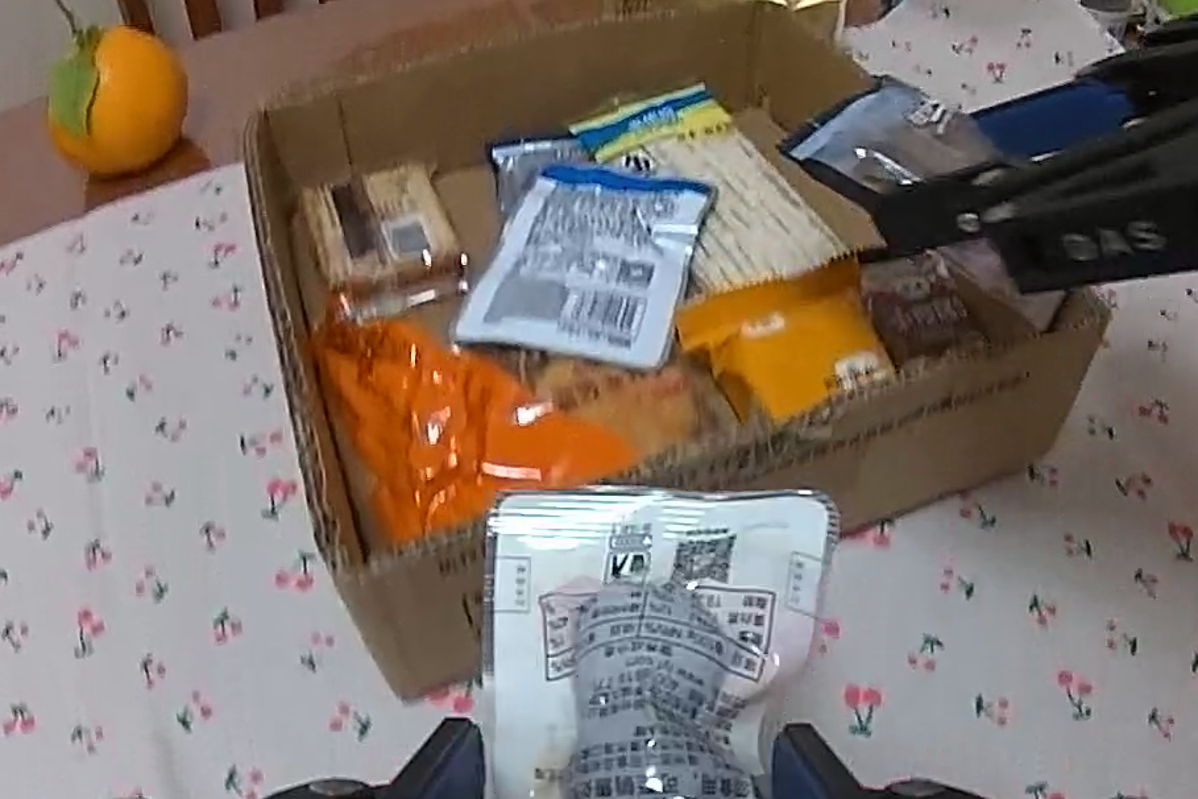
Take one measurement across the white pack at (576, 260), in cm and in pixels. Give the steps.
True span ≈ 7.3 cm
Opposite edges: (497, 248), (686, 278)
Span in the image = √((686 − 497)² + (278 − 248)²) = 191 px
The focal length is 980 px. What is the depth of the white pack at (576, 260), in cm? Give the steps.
Distance = focal length × true span ÷ span in the image = 980 × 7.3 ÷ 191 = 37.5 cm
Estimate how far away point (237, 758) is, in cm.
27.9
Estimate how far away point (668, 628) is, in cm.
15.7
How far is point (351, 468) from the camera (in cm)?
32.4
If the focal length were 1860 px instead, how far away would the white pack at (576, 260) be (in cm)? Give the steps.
Distance = focal length × true span ÷ span in the image = 1860 × 7.3 ÷ 191 = 71.1 cm
